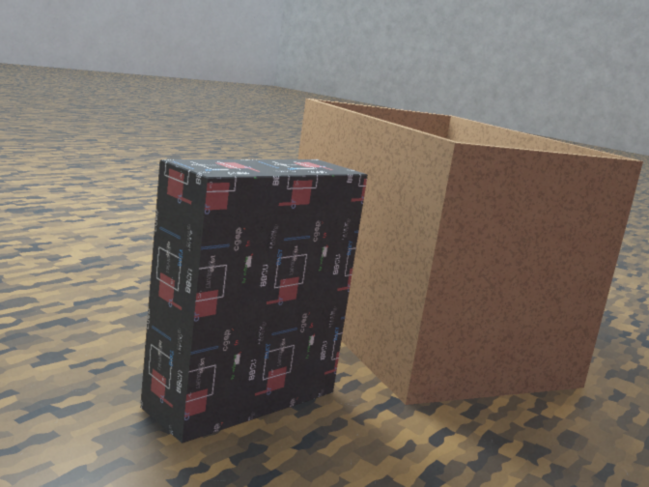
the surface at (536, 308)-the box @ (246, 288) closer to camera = The box @ (246, 288).
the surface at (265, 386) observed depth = 0.52m.
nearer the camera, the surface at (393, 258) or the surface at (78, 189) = The surface at (393, 258).
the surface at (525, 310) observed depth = 0.60m.
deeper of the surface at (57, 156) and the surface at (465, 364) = The surface at (57, 156).
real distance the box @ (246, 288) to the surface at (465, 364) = 0.22m.
